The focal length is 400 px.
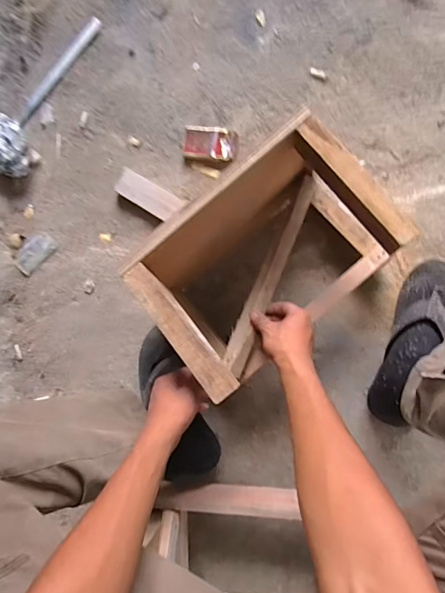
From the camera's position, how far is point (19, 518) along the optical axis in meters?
0.388

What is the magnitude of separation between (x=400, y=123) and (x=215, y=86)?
34.2 cm

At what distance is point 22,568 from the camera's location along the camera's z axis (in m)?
0.359

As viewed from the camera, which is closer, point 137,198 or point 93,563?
point 93,563

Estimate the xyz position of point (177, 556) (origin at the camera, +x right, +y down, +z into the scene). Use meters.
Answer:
(-0.072, 0.417, 0.641)

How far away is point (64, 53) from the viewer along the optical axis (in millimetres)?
803

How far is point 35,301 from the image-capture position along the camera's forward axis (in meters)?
0.786

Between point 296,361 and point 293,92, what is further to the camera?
point 293,92

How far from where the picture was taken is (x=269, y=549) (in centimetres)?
69.6

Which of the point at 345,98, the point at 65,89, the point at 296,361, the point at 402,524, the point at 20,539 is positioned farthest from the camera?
the point at 65,89

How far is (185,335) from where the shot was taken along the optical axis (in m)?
0.493

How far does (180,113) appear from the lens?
764mm

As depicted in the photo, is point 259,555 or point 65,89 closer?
point 259,555

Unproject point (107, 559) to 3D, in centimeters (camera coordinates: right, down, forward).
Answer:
(-9.7, 22.3, 33.9)

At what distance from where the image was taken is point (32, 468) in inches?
17.61

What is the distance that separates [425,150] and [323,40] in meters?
0.276

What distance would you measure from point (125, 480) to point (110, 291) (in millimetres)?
428

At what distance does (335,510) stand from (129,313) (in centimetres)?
54.0

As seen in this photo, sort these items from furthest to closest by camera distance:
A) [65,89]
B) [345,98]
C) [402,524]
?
[65,89], [345,98], [402,524]

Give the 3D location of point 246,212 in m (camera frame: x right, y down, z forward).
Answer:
(0.039, -0.135, 0.640)

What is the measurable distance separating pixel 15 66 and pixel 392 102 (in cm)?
74.9

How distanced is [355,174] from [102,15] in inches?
26.23

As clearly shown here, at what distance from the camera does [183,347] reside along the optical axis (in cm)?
49.5
